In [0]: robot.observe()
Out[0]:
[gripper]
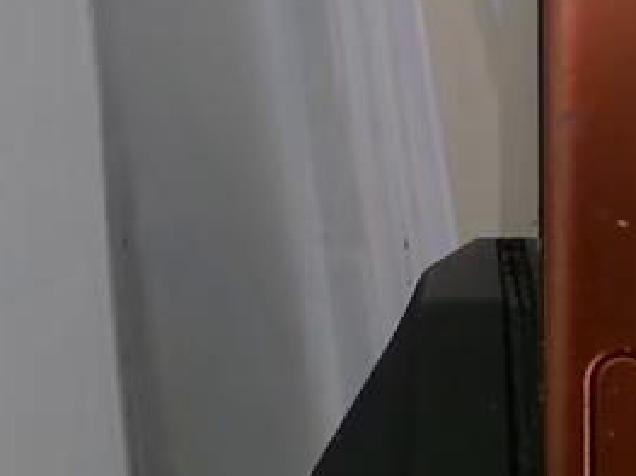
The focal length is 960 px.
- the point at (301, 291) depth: 172 mm
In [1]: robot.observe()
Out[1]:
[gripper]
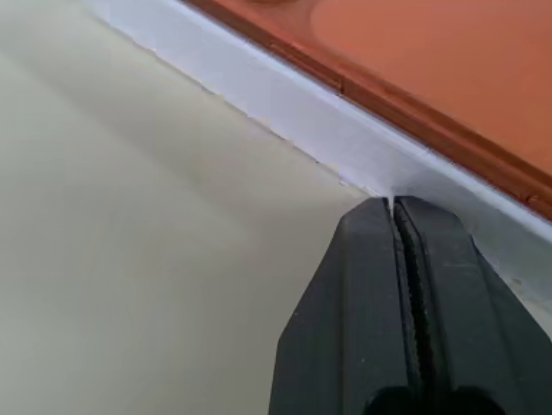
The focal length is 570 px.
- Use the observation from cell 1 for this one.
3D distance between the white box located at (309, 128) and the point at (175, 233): 31 mm
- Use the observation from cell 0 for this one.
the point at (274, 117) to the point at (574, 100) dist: 123 mm
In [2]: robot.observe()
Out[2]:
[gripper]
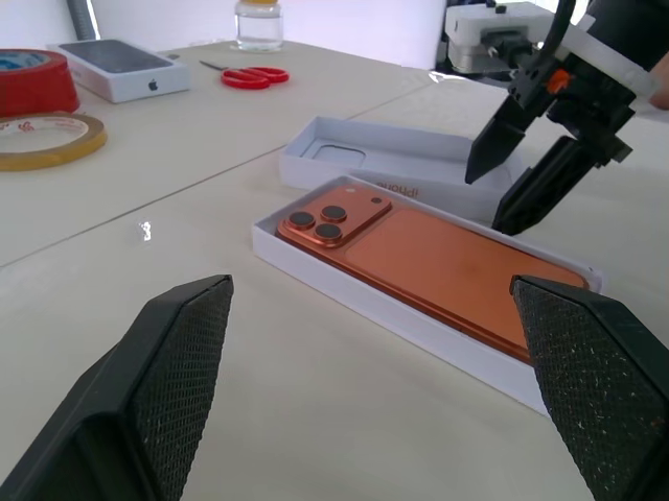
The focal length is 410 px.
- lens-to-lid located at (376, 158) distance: 358 mm
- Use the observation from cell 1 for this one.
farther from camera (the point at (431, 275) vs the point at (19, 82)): the point at (19, 82)
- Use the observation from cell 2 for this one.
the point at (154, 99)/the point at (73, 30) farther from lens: the point at (73, 30)
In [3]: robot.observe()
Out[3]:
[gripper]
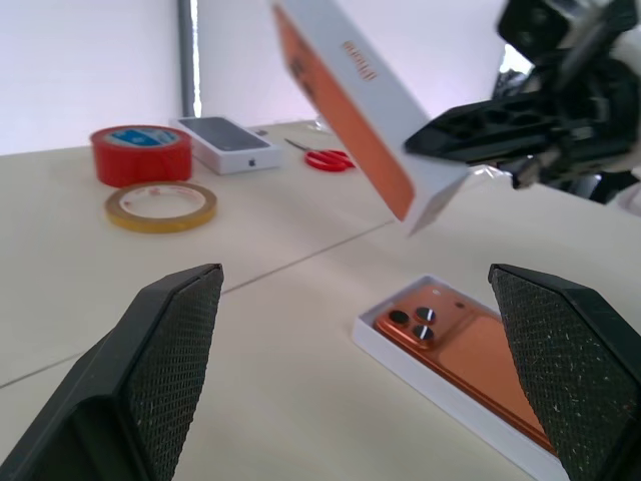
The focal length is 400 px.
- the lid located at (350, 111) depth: 235 mm
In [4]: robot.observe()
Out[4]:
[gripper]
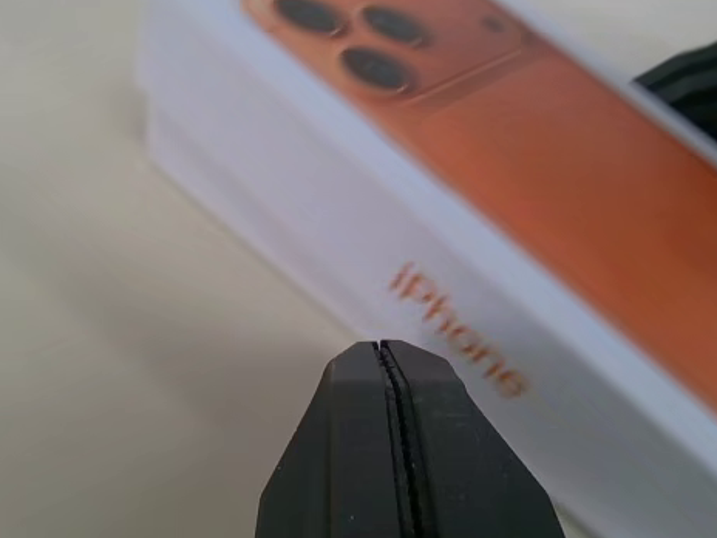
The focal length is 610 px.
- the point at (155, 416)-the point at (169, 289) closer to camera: the point at (155, 416)
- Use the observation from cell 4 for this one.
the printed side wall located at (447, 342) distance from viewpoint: 115 mm
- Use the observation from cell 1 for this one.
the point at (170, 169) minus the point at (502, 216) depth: 22 mm
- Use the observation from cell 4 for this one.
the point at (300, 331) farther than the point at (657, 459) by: 34 mm
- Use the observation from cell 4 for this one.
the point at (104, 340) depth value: 115 mm
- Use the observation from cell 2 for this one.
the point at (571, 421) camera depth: 77 mm
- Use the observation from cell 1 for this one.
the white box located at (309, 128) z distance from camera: 107 mm
